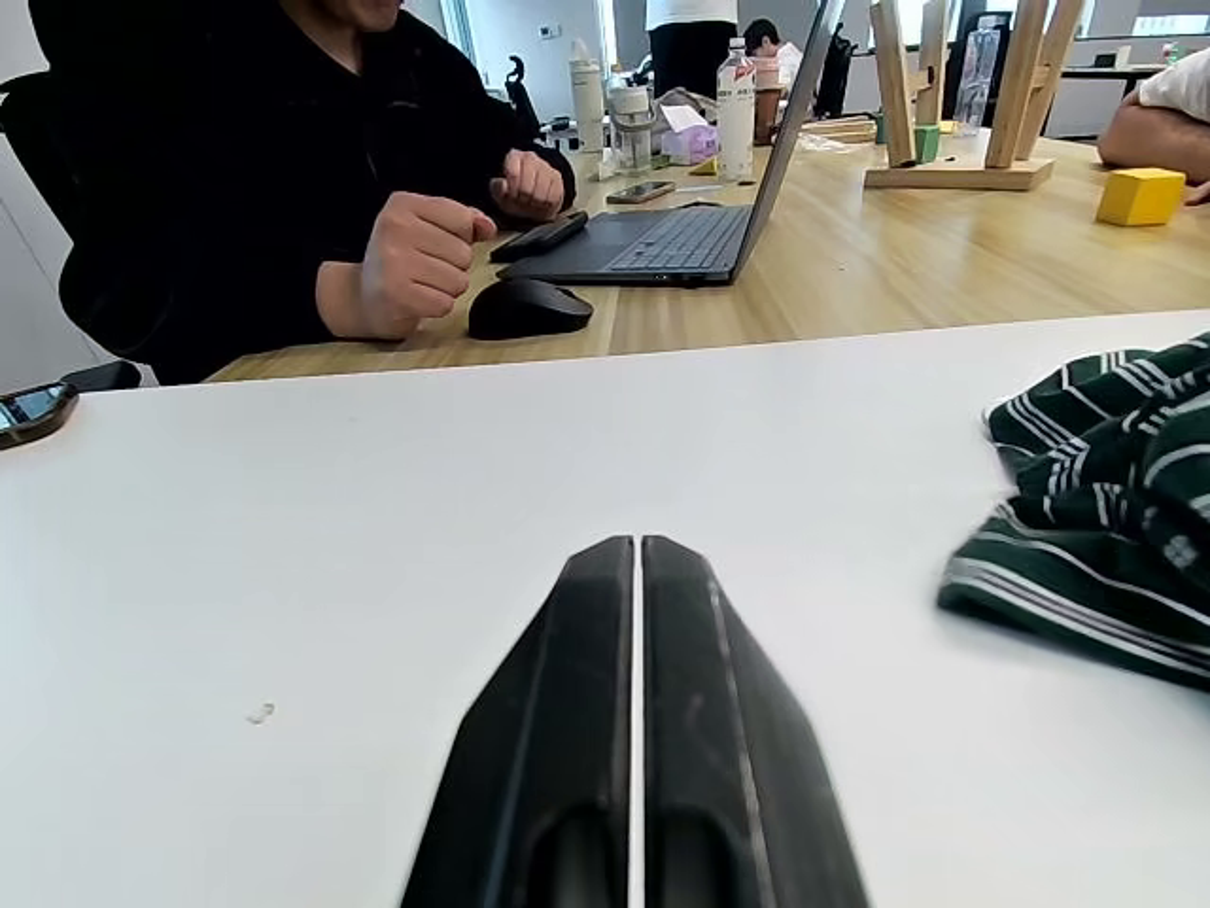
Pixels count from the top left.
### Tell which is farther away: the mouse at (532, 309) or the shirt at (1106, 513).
the mouse

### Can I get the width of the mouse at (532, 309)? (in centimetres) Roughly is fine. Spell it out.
four centimetres

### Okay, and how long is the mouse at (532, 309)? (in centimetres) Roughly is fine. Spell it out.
nine centimetres

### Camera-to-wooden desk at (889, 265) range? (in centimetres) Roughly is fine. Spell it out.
forty-seven centimetres

